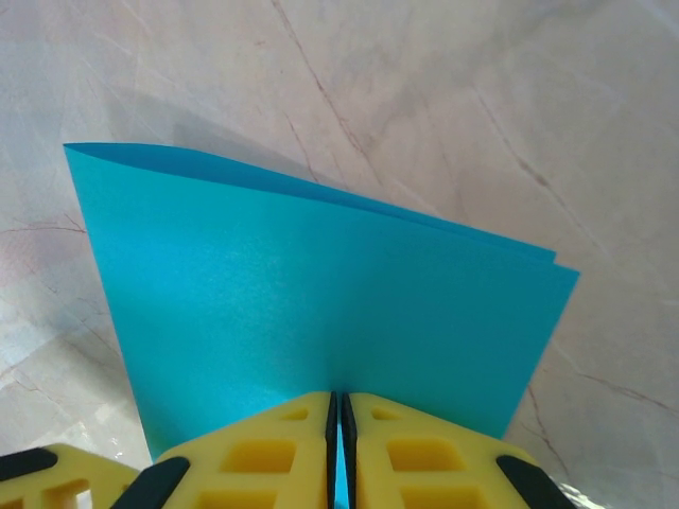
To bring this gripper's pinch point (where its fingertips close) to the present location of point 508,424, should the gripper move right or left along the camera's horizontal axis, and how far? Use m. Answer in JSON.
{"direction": "right", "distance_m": 0.029}

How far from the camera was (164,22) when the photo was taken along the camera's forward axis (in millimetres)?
76

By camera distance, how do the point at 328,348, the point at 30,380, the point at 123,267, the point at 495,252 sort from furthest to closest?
1. the point at 30,380
2. the point at 123,267
3. the point at 328,348
4. the point at 495,252

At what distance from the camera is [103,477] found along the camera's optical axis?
0.110 m

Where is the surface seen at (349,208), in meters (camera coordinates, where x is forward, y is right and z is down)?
(0.069, 0.003, -0.008)

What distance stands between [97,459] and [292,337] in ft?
0.237

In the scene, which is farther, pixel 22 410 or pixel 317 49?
pixel 22 410

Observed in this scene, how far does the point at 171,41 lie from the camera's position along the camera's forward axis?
0.253ft

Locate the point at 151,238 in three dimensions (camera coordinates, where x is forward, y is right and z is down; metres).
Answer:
(0.096, -0.043, -0.004)

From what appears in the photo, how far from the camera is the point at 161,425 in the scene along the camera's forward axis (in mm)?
134

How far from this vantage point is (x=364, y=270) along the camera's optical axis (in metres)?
0.072

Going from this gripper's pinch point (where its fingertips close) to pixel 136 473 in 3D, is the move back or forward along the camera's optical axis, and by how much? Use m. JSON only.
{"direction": "forward", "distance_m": 0.023}

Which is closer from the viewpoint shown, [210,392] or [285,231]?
[285,231]

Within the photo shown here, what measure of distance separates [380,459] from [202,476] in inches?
1.02

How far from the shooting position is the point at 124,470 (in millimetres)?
114

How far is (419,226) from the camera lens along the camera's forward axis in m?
0.065

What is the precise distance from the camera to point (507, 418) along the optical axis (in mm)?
73

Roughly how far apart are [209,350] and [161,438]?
0.191 feet

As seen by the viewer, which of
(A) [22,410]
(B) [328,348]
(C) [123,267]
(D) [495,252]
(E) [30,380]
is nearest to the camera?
(D) [495,252]

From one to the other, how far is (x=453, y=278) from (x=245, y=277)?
0.140ft

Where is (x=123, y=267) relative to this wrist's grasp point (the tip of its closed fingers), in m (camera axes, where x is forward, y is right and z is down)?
(0.013, -0.055, -0.032)

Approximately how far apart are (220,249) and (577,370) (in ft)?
0.224

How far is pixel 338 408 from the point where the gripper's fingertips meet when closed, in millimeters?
3

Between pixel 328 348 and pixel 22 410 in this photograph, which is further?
pixel 22 410

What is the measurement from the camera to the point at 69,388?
17.2 cm

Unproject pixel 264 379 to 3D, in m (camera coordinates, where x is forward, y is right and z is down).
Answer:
(0.098, -0.016, 0.029)

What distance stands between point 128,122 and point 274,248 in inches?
1.79
